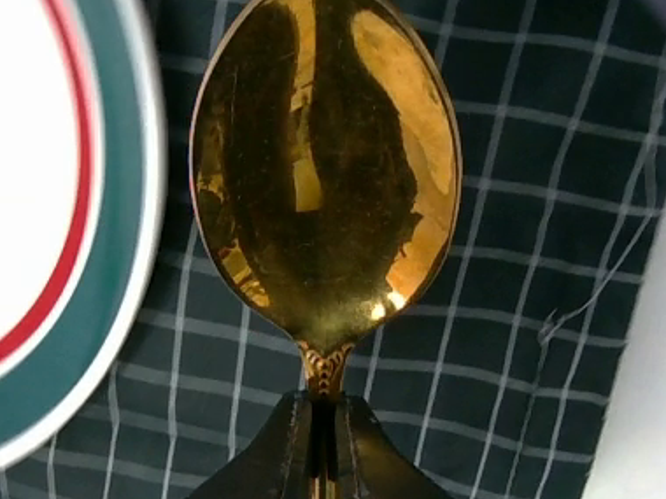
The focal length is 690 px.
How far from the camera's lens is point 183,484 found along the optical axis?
19.1 centimetres

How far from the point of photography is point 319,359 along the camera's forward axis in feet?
0.411

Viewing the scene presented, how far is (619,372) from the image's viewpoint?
0.174 meters

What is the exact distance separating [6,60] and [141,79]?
0.044 metres

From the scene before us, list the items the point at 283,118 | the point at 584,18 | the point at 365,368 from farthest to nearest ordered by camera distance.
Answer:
1. the point at 365,368
2. the point at 584,18
3. the point at 283,118

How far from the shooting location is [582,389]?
17.3 centimetres

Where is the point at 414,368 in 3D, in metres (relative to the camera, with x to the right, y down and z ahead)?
(0.021, 0.031, 0.176)

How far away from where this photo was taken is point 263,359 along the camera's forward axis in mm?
180

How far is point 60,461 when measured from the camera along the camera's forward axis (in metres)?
0.196

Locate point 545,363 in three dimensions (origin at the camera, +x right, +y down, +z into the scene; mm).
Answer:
(53, 29, 172)

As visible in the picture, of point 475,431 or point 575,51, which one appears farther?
point 475,431

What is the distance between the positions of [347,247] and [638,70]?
0.083 metres

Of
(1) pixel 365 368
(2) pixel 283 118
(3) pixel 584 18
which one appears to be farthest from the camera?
(1) pixel 365 368

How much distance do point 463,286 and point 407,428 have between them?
42 millimetres

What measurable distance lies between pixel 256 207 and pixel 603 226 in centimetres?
8.9

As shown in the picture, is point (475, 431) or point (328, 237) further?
point (475, 431)

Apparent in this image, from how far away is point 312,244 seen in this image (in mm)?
119

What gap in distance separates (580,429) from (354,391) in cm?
5.9

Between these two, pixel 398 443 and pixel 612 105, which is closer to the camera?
pixel 612 105

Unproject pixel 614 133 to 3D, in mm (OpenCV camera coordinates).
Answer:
(63, -26, 158)

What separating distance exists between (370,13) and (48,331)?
4.78 inches

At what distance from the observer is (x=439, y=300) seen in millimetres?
171

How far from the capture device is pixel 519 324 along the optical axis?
17.1 centimetres
